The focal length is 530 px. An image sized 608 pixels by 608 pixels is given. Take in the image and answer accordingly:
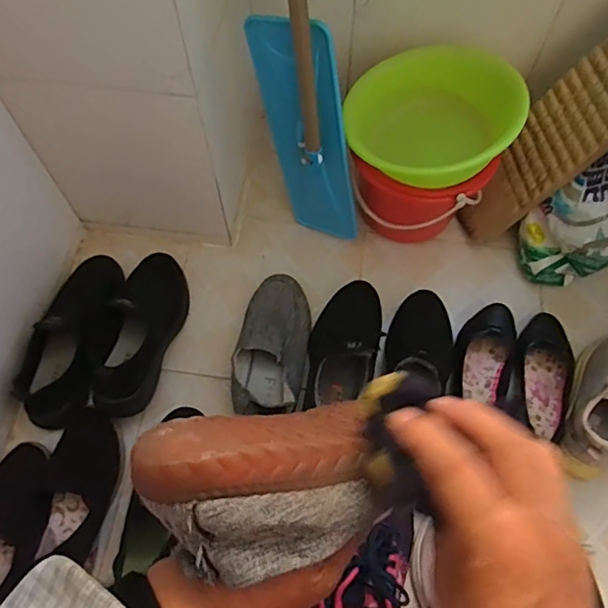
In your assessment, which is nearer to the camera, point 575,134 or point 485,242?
point 575,134

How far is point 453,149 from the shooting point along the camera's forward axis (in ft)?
2.322

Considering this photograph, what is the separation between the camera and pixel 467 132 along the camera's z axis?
27.80 inches

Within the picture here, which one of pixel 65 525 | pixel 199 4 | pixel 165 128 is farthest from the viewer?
pixel 165 128

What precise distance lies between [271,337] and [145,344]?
0.591 ft

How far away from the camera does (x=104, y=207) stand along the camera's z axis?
2.763ft

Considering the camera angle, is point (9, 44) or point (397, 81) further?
point (397, 81)

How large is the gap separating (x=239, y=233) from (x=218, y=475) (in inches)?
27.36

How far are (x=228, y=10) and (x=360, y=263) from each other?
0.426 meters

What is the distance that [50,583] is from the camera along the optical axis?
0.932 feet

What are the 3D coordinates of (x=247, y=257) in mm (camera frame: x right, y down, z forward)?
(-96, -79, 898)

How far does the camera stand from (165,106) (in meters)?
0.744

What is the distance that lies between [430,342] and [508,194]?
0.266 m

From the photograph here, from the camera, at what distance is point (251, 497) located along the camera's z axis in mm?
268

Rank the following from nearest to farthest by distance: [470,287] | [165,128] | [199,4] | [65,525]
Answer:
[199,4], [65,525], [165,128], [470,287]

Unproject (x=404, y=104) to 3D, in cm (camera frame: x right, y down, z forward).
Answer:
(13.9, -27.7, 73.5)

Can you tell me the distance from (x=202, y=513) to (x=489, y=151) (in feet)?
1.991

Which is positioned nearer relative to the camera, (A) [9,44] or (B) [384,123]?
(A) [9,44]

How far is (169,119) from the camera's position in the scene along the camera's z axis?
76.1cm

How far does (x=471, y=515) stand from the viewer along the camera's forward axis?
24.6 cm

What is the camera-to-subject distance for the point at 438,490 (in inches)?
10.06

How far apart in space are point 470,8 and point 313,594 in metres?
0.893

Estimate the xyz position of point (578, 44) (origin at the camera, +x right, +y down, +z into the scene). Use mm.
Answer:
(410, -388, 789)
